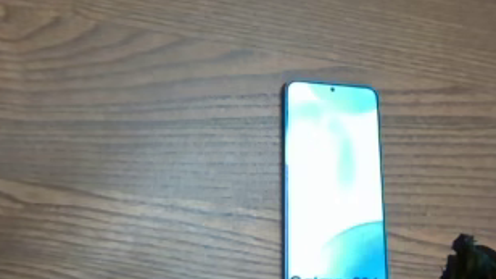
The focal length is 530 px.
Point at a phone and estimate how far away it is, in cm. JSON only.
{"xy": [335, 234], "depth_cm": 36.8}
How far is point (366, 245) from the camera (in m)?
0.369
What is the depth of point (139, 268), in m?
0.346
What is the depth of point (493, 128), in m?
0.424
